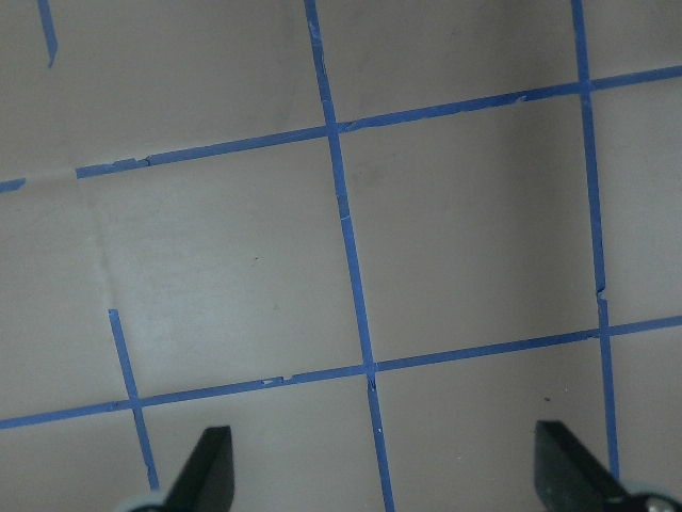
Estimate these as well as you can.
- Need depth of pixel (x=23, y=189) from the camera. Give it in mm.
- It's 480 mm away.
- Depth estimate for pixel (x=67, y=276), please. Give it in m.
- About 0.494 m from the camera.
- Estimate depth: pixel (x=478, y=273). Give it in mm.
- About 489 mm.
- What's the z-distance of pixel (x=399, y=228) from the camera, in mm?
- About 482 mm from the camera.
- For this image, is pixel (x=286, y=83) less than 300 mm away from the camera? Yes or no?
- No
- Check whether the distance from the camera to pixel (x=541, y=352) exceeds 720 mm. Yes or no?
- No
